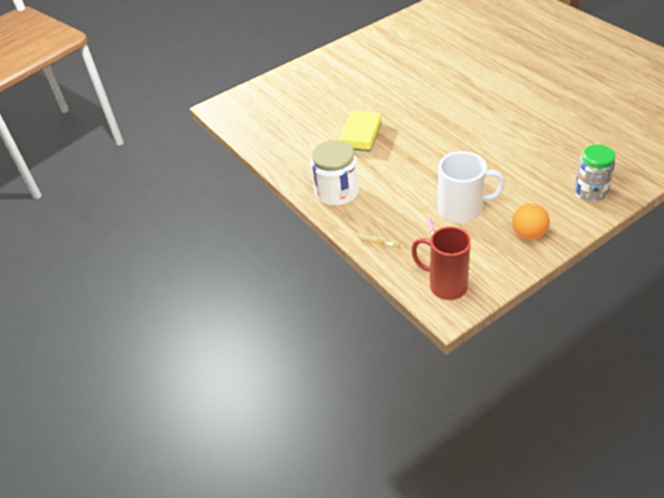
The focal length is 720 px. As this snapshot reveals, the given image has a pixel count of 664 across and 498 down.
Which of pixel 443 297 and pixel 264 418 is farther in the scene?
pixel 264 418

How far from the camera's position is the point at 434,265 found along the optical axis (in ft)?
3.82

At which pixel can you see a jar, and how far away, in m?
(334, 172), 1.332 m

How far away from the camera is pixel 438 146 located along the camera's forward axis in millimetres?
1490

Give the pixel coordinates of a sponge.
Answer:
(361, 130)

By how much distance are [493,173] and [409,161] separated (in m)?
0.23

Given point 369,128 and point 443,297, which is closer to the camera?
point 443,297

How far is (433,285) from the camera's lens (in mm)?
1204

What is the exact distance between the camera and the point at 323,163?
1328mm

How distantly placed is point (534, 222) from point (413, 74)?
59.4 cm

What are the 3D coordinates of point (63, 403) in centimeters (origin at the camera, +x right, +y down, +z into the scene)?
(-74.5, 42.8, 199.1)

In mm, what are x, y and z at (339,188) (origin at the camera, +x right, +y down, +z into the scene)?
(15, -115, 1356)

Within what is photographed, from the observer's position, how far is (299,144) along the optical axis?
1537 millimetres

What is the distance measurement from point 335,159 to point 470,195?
25.7 centimetres

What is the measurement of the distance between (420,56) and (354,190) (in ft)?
1.73

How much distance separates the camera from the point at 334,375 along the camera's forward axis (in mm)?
1973

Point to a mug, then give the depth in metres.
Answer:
[464,194], 1.279 metres

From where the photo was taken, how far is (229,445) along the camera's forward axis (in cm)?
185.3

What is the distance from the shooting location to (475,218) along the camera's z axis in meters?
1.33
